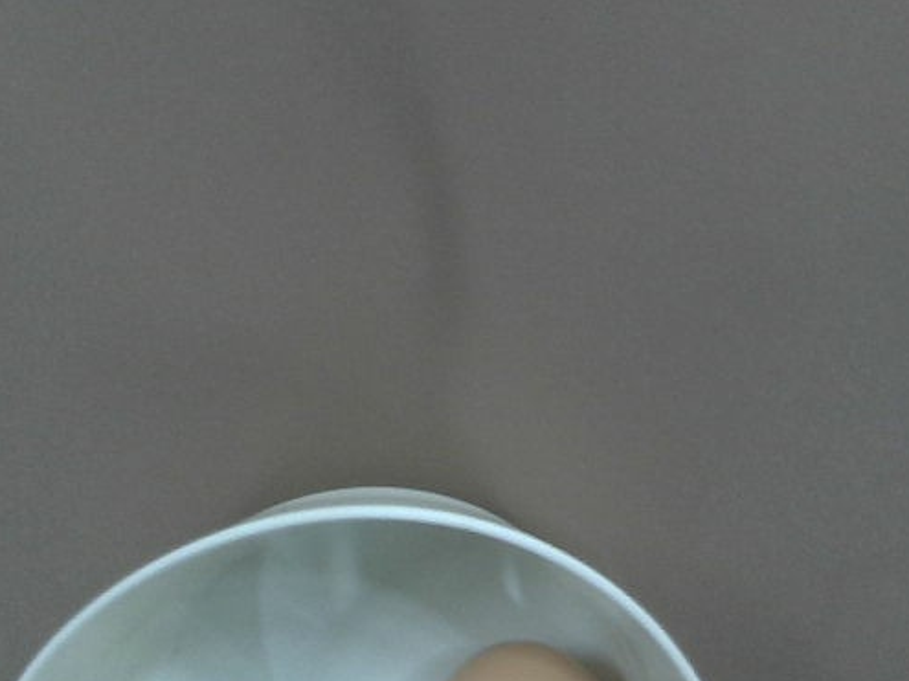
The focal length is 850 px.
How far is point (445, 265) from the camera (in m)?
0.166
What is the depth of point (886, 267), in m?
0.170
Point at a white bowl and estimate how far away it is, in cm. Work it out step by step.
Location: (291, 643)
Edges: (59, 632), (663, 632)
Size in the image = 663 - 59 = 604 px
Physical size ~ 11.2 cm
Distance = focal length * physical size / size in the image = 850 * 11.2 / 604 = 15.8 cm
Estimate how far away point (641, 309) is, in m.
0.169
